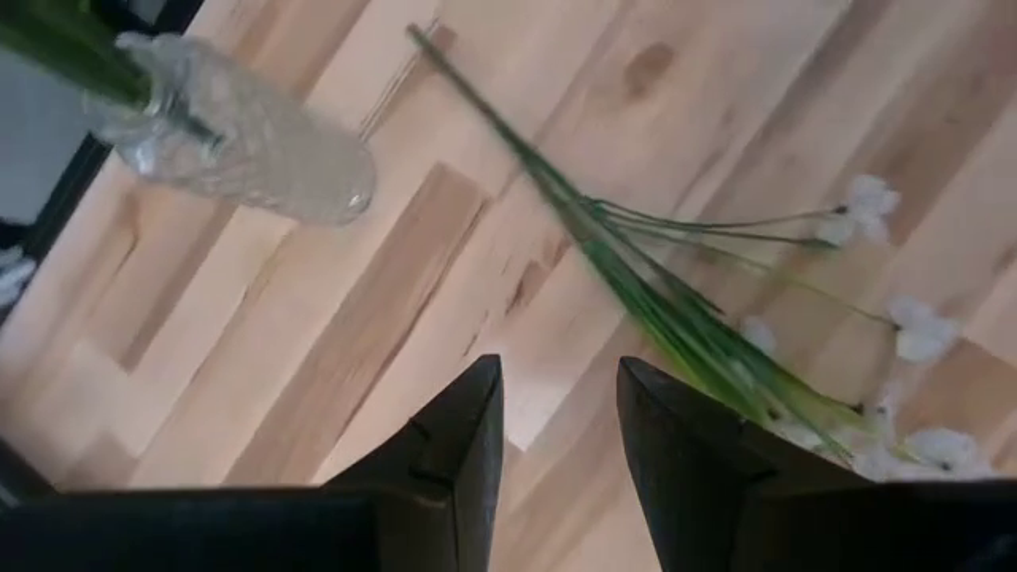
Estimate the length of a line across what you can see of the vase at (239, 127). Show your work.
Physical size ≈ 5.1 cm
Endpoints: (200, 192), (266, 84)
Size in pixels = √((266 - 200)² + (192 - 84)²) = 127 px
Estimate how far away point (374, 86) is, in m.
0.29
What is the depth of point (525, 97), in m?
0.28
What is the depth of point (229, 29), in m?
0.31
